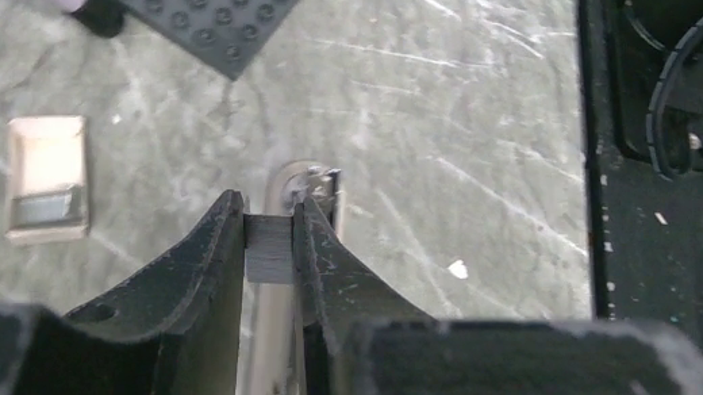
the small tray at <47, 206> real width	32 millimeters.
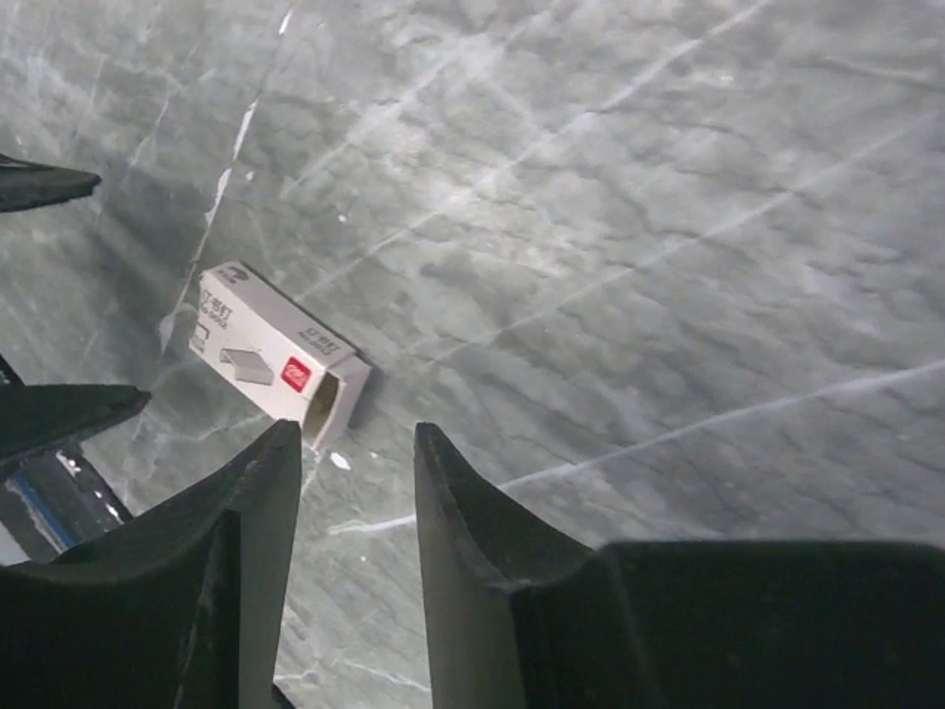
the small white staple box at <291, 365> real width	32 millimeters.
